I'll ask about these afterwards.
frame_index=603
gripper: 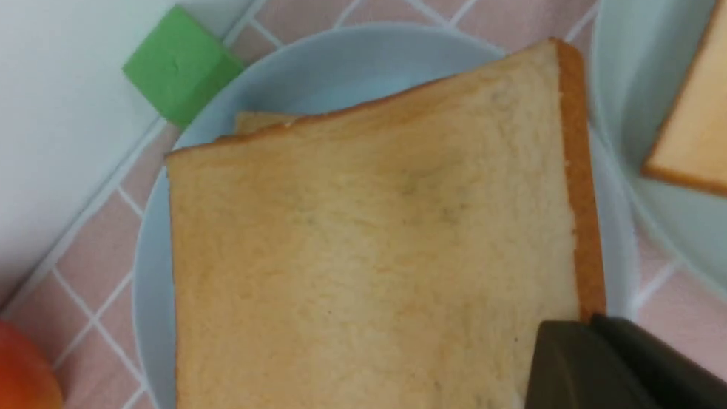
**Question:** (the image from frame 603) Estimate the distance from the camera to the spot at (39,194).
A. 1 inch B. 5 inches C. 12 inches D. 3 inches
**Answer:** C

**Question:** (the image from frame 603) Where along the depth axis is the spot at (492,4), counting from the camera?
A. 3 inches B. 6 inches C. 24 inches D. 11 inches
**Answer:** D

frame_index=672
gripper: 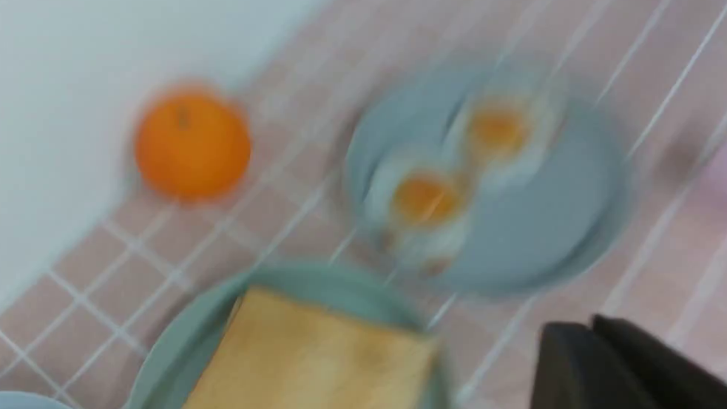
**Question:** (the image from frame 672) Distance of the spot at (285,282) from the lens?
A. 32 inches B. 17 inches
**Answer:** B

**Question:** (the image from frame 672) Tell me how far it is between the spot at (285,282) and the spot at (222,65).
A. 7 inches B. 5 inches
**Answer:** A

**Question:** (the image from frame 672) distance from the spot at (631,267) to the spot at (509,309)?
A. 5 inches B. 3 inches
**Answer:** B

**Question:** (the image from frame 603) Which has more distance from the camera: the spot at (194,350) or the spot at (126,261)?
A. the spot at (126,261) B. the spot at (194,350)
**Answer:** A

